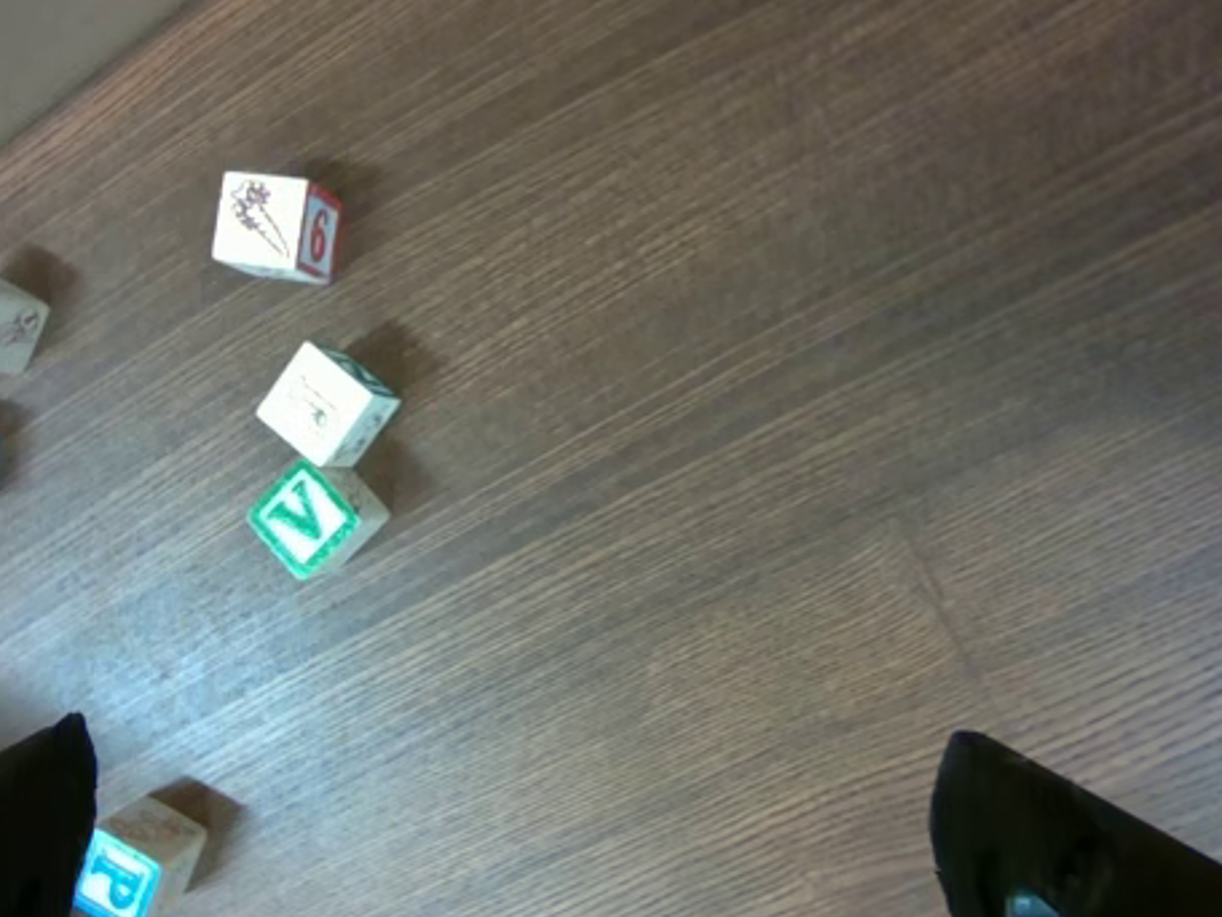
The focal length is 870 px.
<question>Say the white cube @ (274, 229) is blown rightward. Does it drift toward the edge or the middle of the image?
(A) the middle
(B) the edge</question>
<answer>A</answer>
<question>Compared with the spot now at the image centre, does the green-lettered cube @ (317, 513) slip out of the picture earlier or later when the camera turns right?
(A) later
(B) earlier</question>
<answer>B</answer>
